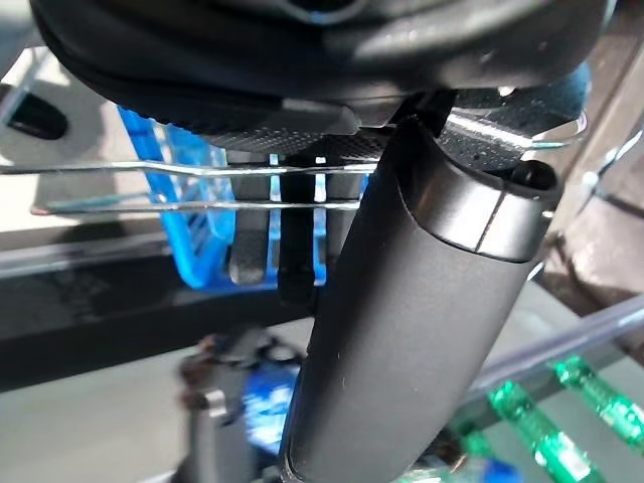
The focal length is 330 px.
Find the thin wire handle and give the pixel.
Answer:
[192, 169]

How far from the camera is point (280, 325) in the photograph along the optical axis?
2.911 ft

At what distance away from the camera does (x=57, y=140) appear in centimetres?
58.7
